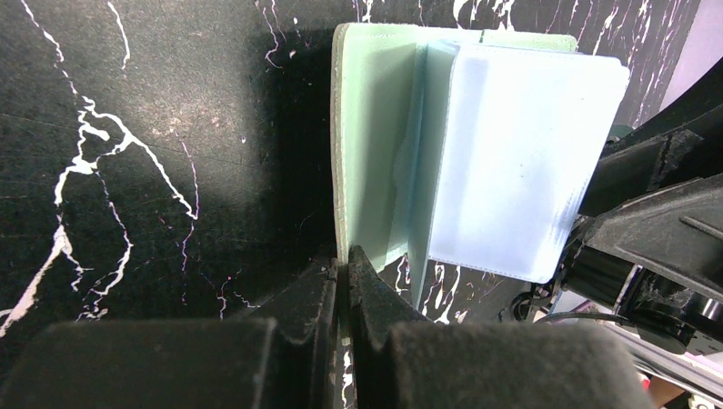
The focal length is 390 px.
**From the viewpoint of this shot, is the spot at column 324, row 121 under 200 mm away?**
Yep.

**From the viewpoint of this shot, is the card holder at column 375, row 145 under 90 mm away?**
Nope.

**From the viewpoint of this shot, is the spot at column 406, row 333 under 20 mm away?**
Nope.

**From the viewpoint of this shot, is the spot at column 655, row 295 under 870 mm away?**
Yep.

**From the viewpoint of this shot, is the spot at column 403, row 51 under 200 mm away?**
Yep.

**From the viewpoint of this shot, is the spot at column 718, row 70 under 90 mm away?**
Nope.

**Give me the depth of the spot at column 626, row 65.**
372 mm from the camera.

